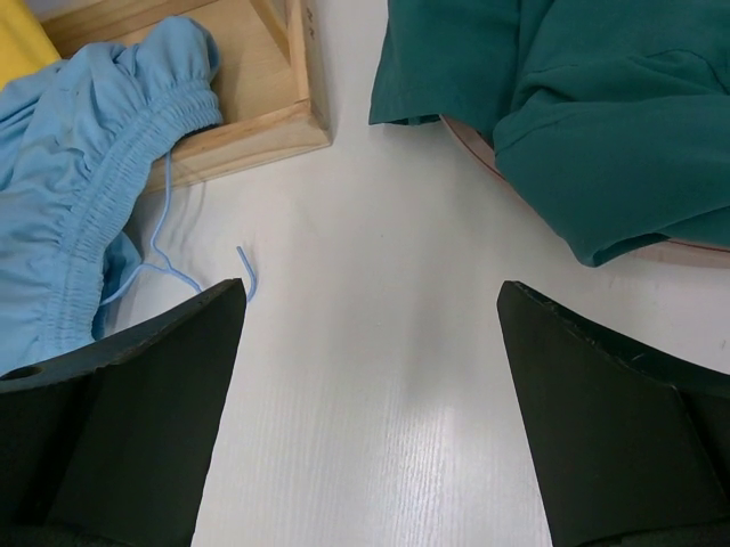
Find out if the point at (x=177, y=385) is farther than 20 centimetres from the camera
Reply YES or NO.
NO
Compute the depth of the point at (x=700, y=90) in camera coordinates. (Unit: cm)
19.3 centimetres, roughly.
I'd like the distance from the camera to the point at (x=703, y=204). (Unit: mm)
Estimated at 155 millimetres.
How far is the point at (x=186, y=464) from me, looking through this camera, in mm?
Estimated at 103 millimetres.
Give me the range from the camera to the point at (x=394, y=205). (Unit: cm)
39.4 centimetres, roughly.
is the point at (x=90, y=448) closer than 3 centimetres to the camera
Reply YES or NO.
NO
